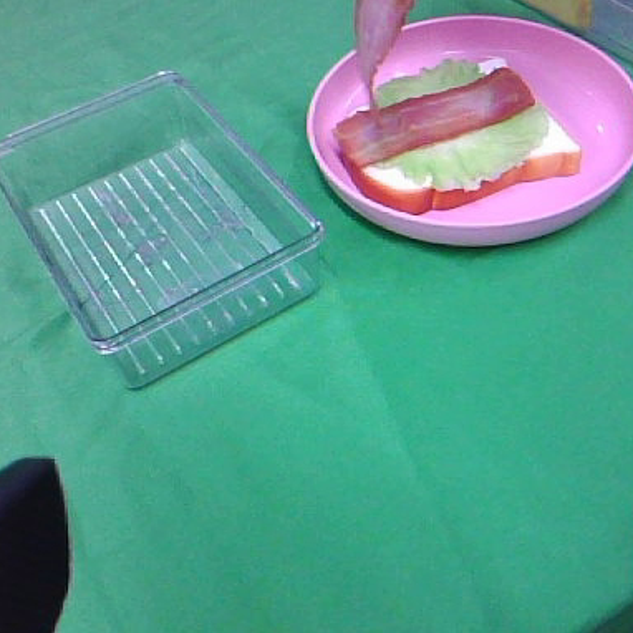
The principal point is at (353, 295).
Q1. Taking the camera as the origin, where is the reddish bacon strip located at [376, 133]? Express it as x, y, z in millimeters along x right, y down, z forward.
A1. (15, -102, 512)

